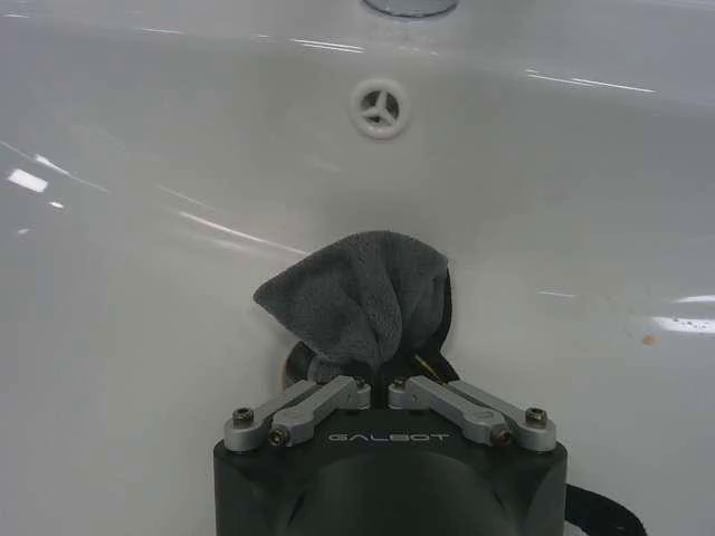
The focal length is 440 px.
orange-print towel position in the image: No orange-print towel in view.
towel position in the image: [358, 296]
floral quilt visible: N.
